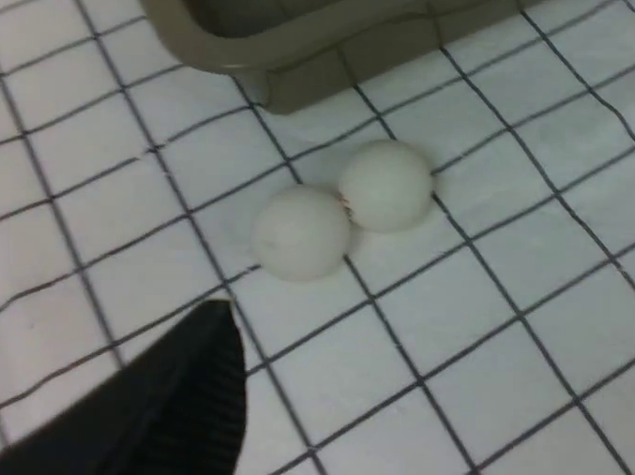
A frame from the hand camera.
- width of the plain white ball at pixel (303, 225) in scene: 39 millimeters.
